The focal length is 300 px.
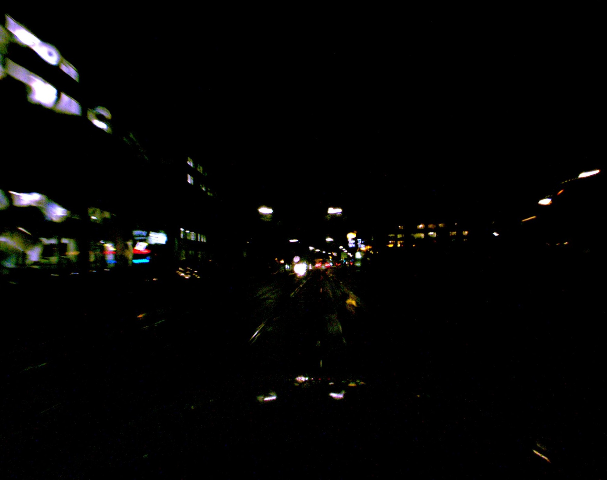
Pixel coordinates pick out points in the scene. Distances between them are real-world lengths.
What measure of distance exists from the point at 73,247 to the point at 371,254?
109ft

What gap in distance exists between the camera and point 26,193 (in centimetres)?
2315

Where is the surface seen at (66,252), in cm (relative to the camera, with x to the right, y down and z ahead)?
(-1971, 115, 2616)

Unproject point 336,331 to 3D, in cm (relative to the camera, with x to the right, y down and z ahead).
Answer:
(85, 213, 680)

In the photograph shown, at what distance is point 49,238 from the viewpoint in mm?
24655

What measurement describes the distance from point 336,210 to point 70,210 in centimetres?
2568

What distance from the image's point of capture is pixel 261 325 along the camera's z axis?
7606mm

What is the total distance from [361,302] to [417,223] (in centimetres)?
2041

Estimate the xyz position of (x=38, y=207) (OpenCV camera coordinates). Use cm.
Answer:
(-2340, -276, 2824)

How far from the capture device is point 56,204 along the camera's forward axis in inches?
1017

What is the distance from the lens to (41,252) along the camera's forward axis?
24079 millimetres

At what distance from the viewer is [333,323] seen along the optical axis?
24.4 ft

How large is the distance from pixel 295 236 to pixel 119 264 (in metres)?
19.1

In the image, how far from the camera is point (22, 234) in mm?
22527

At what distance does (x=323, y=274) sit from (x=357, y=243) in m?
17.5

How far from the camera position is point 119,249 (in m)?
32.6

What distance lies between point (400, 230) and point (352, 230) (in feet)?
98.0

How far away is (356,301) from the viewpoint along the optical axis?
12.0 metres
